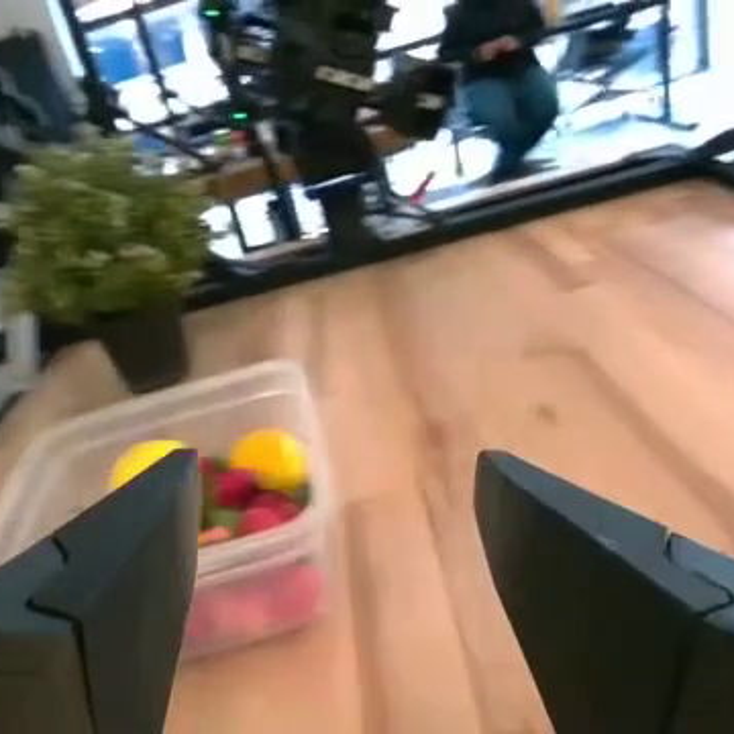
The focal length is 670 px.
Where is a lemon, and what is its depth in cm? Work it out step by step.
Location: (270, 455)
Edge pixels: (262, 485), (280, 431)
Size in pixels = √((280 - 262)² + (485 - 431)²) = 57 px
Actual size ≈ 3.3 cm
Distance from the camera = focal length × actual size / size in pixels = 670 × 3.3 / 57 = 38.8 cm
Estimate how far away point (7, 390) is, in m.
0.706
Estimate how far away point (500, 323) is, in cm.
52.1
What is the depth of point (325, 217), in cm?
72.7
